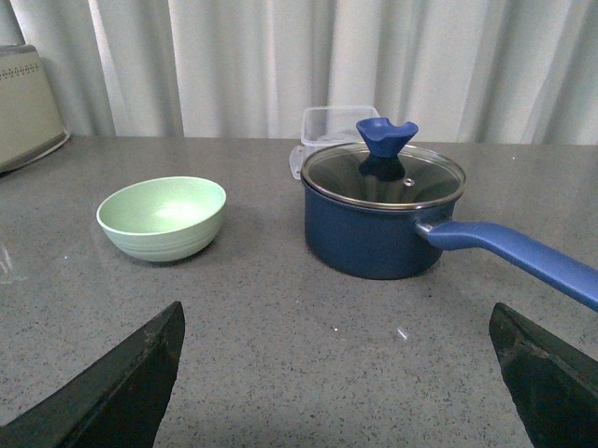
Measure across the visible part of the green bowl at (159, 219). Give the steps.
Real size ~ 12.5 cm
Edges: (97, 218), (222, 218)
Size in the image = 222 - 97 = 125 px
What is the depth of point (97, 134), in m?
0.805
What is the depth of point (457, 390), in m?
0.267
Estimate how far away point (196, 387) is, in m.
0.270
